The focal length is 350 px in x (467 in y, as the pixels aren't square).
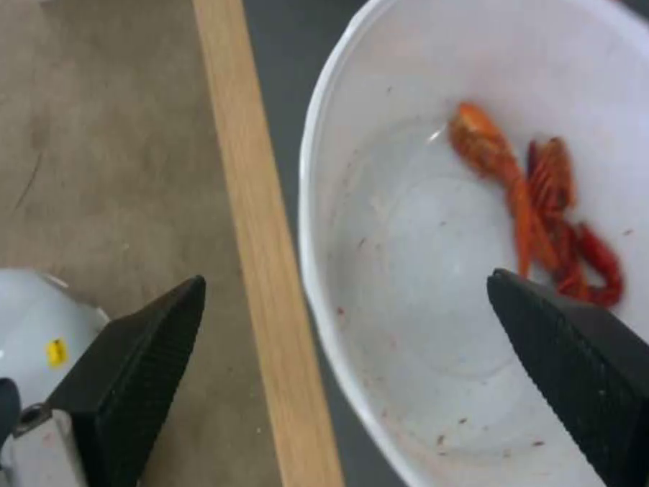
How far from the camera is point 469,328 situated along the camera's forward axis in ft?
0.822

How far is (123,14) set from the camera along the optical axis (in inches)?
46.03

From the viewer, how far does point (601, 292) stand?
0.232 metres

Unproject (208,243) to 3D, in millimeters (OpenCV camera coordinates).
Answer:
(-348, 2, 1038)

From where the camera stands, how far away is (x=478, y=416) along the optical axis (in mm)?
235

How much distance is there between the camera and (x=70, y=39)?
112.6 centimetres

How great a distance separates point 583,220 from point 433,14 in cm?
15.3

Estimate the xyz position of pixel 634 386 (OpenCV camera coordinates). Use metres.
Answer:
(0.063, 0.022, 0.071)

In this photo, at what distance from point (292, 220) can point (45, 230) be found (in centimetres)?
106.6

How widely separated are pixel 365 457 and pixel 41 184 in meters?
1.192

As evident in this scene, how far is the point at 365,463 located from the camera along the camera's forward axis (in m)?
0.223

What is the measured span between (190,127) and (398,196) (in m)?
1.000

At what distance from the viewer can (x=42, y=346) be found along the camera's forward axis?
0.669 meters

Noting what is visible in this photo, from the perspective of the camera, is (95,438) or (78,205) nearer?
(95,438)

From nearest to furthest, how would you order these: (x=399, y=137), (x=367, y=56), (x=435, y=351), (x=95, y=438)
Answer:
(x=95, y=438), (x=367, y=56), (x=435, y=351), (x=399, y=137)

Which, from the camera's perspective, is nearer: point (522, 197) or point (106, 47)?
point (522, 197)

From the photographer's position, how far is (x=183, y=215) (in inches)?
41.12

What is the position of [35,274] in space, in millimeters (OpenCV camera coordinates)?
(-641, 51, 753)

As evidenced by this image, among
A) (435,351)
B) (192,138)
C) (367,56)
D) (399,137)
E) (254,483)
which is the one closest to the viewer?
(367,56)

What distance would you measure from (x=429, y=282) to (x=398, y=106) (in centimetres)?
10.2

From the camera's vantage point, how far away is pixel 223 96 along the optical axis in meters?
0.272

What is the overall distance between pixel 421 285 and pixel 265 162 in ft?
0.439

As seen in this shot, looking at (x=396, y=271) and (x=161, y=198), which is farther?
(x=161, y=198)
